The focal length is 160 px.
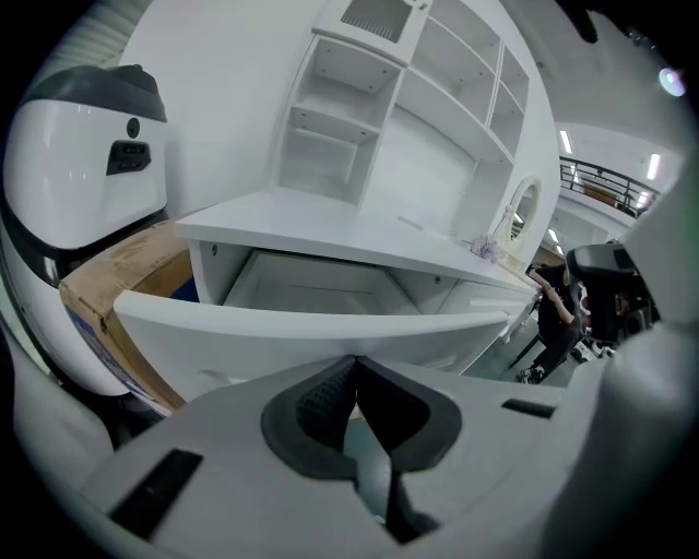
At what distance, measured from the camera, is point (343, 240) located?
0.578ft

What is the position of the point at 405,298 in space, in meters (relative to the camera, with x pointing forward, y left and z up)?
(0.353, -0.120, -0.047)

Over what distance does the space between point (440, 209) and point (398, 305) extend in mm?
765

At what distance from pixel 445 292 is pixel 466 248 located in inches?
20.01

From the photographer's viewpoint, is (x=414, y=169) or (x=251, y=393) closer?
(x=251, y=393)

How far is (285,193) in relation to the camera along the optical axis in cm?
39.9

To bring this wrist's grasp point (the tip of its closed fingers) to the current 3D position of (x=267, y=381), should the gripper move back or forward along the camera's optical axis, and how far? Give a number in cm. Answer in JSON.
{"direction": "back", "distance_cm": 4.0}

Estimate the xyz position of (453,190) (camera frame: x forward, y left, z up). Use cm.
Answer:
(78.8, -58.3, 49.8)

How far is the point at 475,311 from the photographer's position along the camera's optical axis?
1.088 ft

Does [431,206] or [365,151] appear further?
[431,206]

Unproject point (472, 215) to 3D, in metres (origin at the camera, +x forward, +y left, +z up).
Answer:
(0.778, -0.683, 0.351)

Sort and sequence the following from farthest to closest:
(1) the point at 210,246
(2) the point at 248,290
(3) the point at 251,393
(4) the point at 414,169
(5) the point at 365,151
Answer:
(4) the point at 414,169, (5) the point at 365,151, (2) the point at 248,290, (1) the point at 210,246, (3) the point at 251,393

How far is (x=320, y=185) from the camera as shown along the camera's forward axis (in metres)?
0.626

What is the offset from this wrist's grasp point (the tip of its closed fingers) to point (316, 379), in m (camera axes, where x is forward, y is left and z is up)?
(-0.039, 0.025, 0.004)

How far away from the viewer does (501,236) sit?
1.049 m

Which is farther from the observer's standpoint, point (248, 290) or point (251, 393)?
point (248, 290)

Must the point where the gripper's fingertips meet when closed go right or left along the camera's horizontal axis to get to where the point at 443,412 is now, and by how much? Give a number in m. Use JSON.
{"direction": "right", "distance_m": 0.026}

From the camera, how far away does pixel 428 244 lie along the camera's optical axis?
0.352 metres

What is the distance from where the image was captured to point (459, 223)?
86.0cm

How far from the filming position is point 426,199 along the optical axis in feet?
2.556

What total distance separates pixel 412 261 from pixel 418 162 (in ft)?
2.477

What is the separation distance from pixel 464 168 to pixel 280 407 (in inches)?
45.95

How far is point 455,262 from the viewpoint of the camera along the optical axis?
10.60 inches

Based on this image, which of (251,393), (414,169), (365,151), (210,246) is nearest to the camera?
(251,393)

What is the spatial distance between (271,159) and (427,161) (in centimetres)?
71.4

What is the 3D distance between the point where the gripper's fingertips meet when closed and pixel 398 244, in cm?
17.9

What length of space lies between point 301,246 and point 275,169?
15.81 inches
